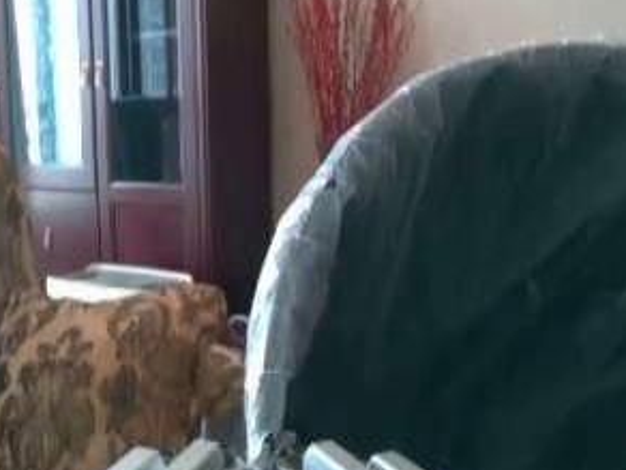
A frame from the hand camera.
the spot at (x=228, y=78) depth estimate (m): 2.30
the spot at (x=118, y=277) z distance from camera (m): 2.01
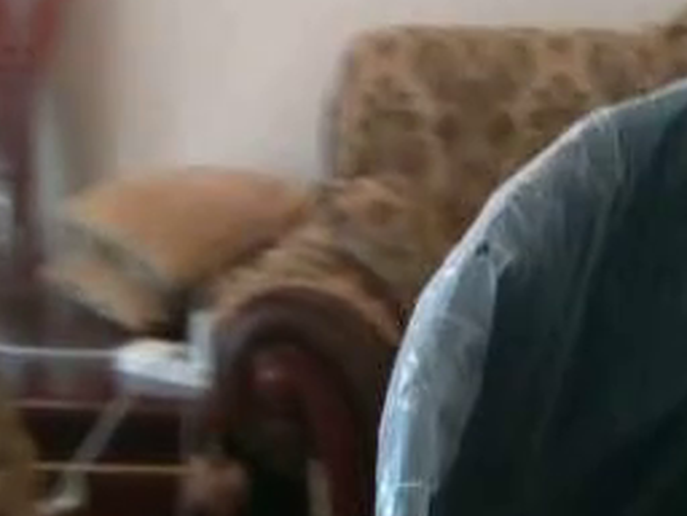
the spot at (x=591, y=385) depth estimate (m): 0.24
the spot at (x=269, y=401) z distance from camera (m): 1.36
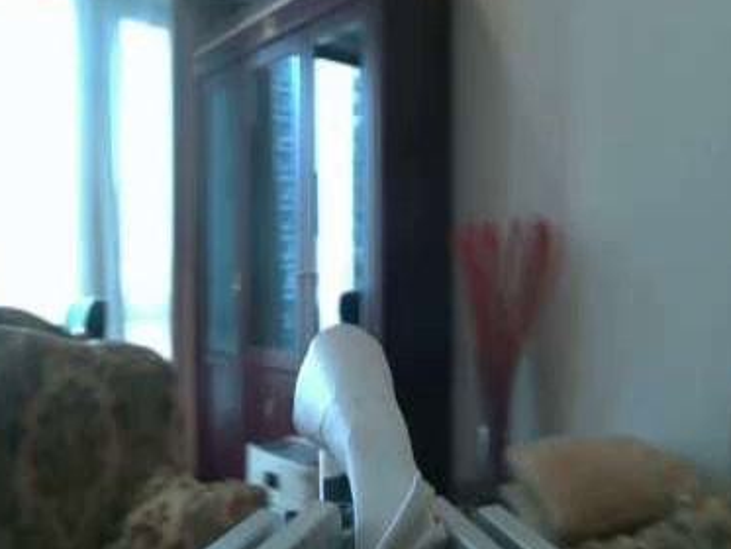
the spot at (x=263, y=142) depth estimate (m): 3.14
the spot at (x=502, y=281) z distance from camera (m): 2.36
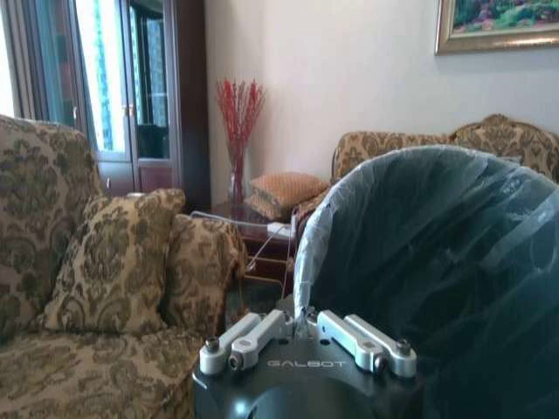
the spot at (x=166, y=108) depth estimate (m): 2.21
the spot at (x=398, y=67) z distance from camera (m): 2.08
